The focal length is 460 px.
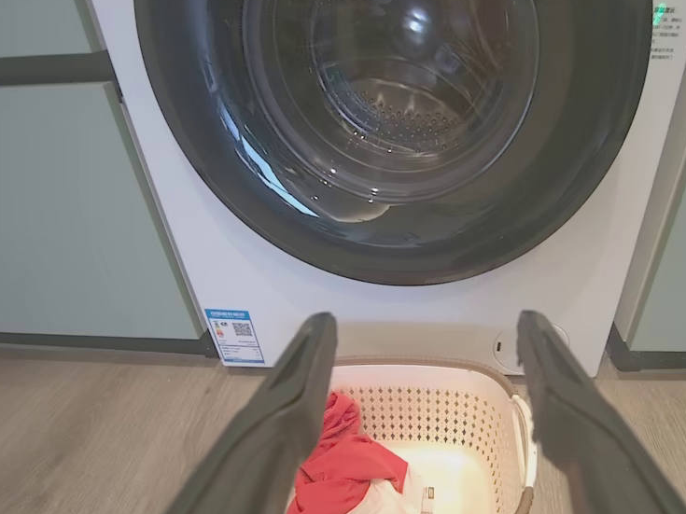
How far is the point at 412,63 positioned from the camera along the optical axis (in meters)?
0.484

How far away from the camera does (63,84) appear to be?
0.580 metres

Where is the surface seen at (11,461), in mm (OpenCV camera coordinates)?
(-479, 300, 753)

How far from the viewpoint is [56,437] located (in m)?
0.780

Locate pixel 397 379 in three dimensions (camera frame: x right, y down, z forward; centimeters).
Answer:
(7.0, 15.9, 59.4)

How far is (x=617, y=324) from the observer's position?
655mm

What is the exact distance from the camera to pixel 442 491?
567 millimetres

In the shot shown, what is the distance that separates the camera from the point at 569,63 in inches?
15.85

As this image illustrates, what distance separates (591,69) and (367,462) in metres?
0.479

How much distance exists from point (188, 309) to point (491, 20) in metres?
0.577

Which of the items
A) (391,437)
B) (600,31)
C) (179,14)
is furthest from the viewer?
(391,437)

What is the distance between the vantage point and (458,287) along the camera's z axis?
2.006 feet

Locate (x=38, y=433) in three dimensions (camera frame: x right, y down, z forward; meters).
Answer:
(-0.463, 0.273, 0.794)

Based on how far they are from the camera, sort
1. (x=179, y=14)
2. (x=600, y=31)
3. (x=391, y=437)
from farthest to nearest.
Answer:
1. (x=391, y=437)
2. (x=179, y=14)
3. (x=600, y=31)

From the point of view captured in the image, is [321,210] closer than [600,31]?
No

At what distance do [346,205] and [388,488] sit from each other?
0.334 m

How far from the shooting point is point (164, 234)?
2.215 feet

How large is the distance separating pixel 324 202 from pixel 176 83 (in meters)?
0.189

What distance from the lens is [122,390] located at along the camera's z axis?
0.846 m

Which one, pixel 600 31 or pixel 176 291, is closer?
pixel 600 31

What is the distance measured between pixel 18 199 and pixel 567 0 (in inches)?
27.83

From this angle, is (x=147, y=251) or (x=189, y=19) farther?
(x=147, y=251)

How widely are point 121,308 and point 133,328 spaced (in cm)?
4.2
